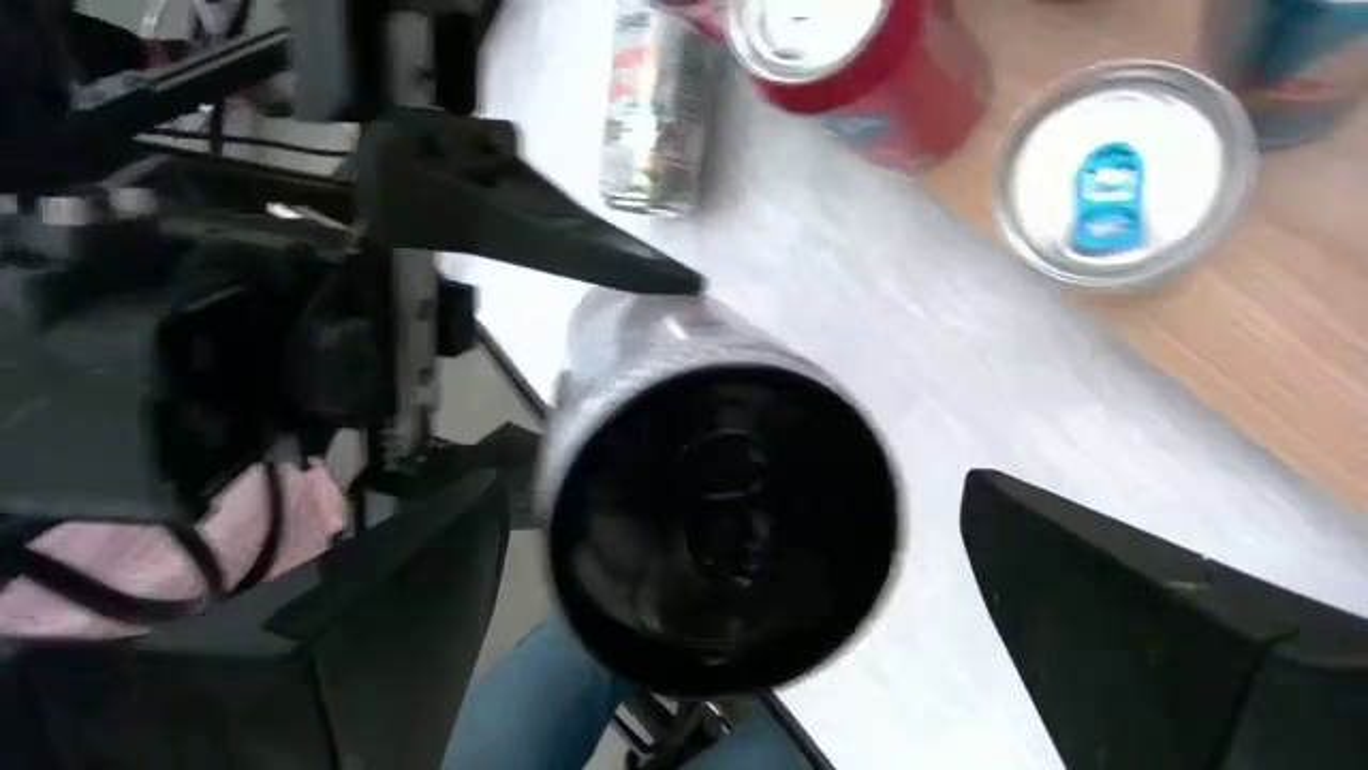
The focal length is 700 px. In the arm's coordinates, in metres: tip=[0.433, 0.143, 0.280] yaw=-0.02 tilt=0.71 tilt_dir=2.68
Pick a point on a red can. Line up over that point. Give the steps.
Red can: pixel (858, 63)
Where the gripper would land: (752, 501)
Gap right in the image ≈ -0.031 m, after correcting for the viewing angle (in raw pixels, the point is right of the landing spot)
Gap up in the image ≈ 0.107 m
Image right, in the arm's axes = (cos(yaw), sin(yaw)) = (cos(-0.02), sin(-0.02)) = (1.000, -0.020)
Image up, in the arm's axes = (-sin(yaw), cos(yaw)) = (0.020, 1.000)
Move = gap right * image right + gap up * image up = -0.031 * (1.000, -0.020) + 0.107 * (0.020, 1.000) = (-0.029, 0.108) m
New position = tip + move = (0.433, 0.143) + (-0.029, 0.108) = (0.404, 0.251) m
Length of the move = sqrt((-0.029)^2 + 0.108^2) = 0.112 m
Already lined up (within 0.02 m)? 0.112 >= 0.02, so no
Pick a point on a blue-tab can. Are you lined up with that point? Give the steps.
Blue-tab can: pixel (1112, 176)
Where the gripper would land: (752, 501)
Gap right in the image ≈ 0.037 m
Gap up in the image ≈ 0.064 m
Image right, in the arm's axes = (cos(yaw), sin(yaw)) = (cos(-0.02), sin(-0.02)) = (1.000, -0.020)
Image up, in the arm's axes = (-sin(yaw), cos(yaw)) = (0.020, 1.000)
Move = gap right * image right + gap up * image up = 0.037 * (1.000, -0.020) + 0.064 * (0.020, 1.000) = (0.038, 0.063) m
New position = tip + move = (0.433, 0.143) + (0.038, 0.063) = (0.471, 0.206) m
Length of the move = sqrt(0.038^2 + 0.063^2) = 0.074 m
Lined up (within 0.02 m)? 0.074 >= 0.02, so no
